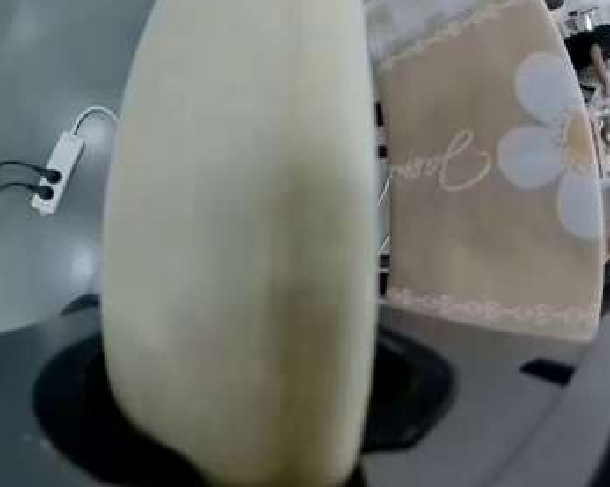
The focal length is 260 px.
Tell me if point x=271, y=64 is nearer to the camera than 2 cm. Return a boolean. False
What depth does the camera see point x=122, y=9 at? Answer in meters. 0.425 m
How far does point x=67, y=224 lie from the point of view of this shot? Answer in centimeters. 46.8 cm
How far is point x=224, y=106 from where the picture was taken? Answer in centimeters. 5.8 cm
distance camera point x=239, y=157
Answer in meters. 0.059 m
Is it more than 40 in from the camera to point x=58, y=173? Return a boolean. False
